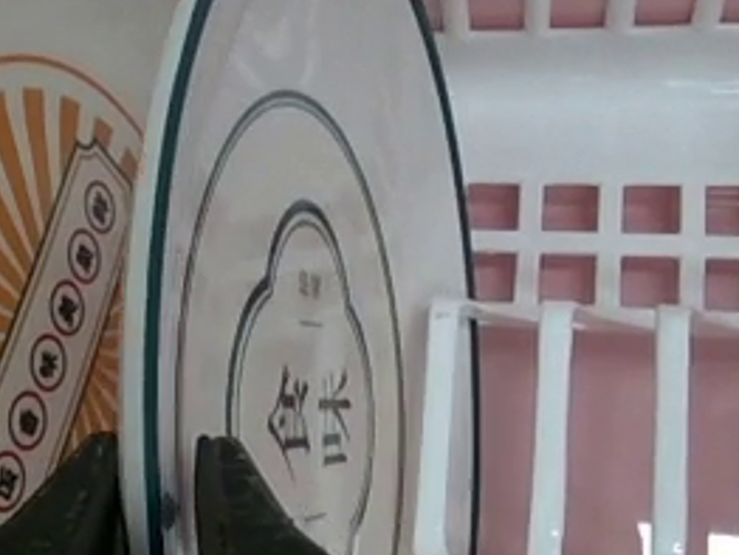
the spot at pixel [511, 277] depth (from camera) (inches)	11.7
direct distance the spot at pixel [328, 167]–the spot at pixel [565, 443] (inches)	3.2
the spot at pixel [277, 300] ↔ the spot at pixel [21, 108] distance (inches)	2.5
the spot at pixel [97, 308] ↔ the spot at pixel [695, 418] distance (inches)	5.0
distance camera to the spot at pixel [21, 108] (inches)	8.0
